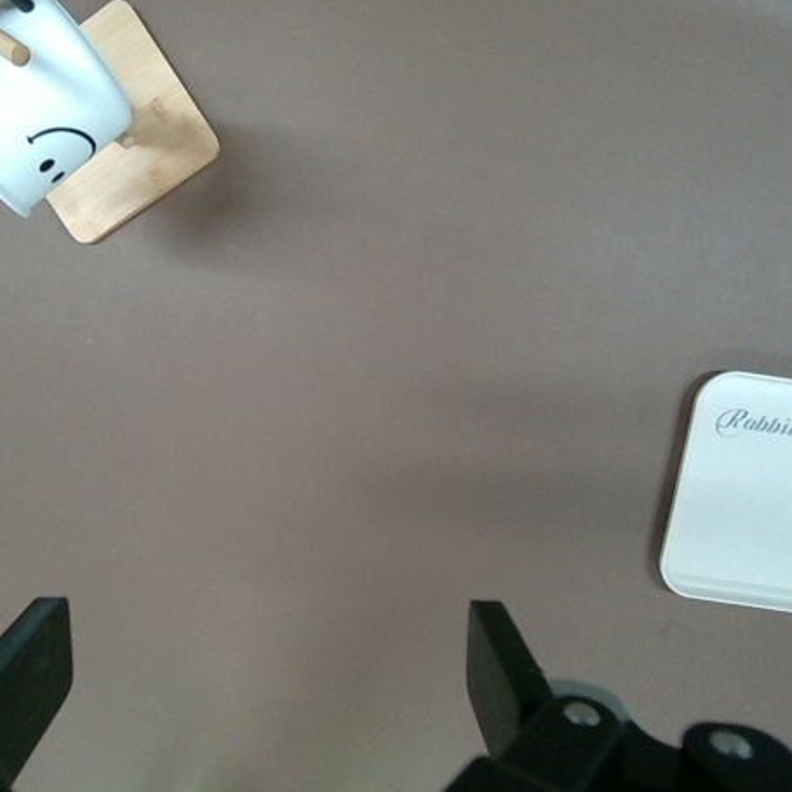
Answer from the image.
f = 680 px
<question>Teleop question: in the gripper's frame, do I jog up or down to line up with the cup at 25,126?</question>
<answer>Up.</answer>
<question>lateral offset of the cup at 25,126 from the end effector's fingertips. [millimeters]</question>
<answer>133 millimeters left.</answer>
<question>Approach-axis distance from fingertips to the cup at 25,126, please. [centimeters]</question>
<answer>18.7 centimeters.</answer>
